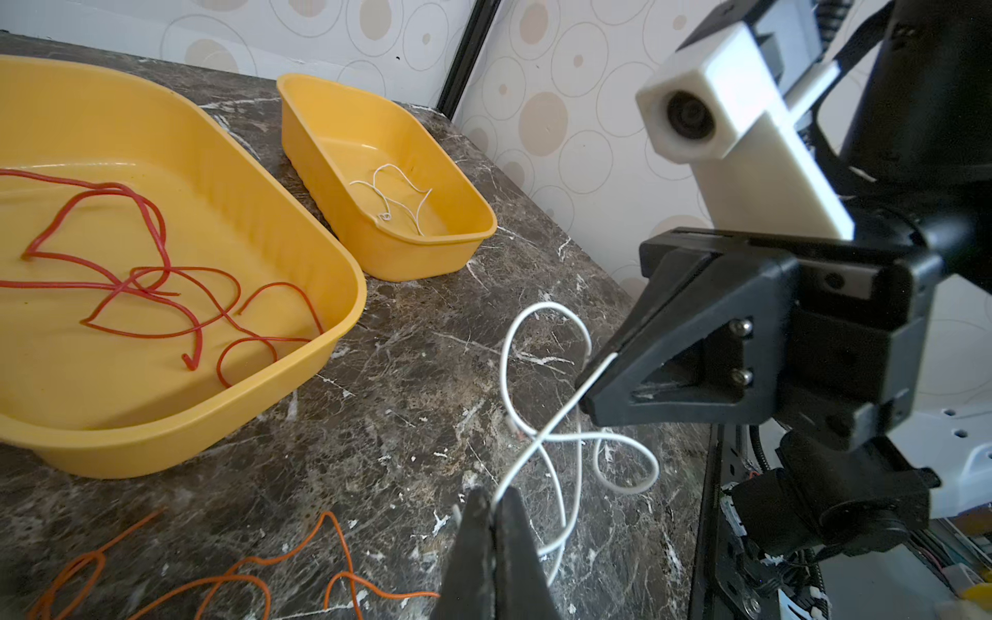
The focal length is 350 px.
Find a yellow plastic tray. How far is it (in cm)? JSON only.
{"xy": [349, 132], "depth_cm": 43.3}
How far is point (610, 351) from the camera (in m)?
0.136
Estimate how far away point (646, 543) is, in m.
0.295
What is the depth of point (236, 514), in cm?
17.7
